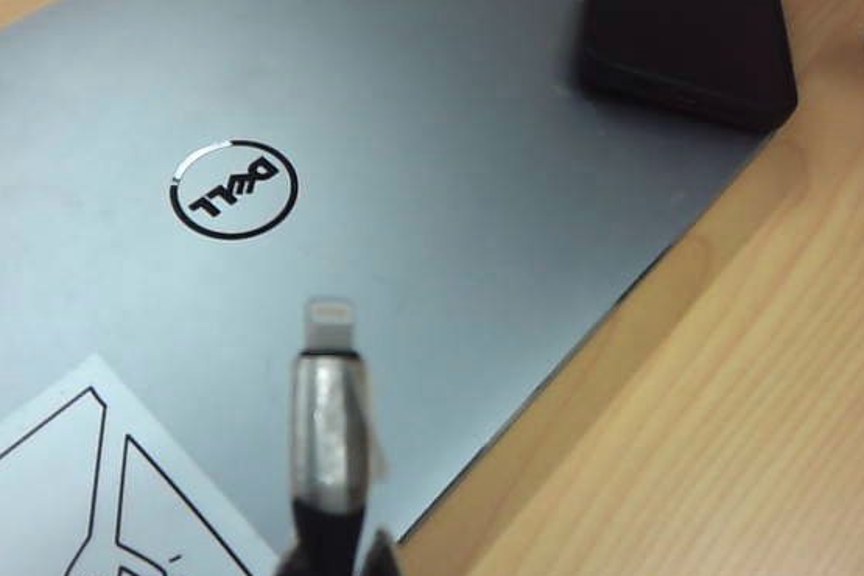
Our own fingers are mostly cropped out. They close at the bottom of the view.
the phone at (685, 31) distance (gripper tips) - 240 mm
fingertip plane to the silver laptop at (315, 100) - 183 mm
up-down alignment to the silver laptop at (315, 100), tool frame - Up by 12 mm
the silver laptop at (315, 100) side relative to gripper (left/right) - Left
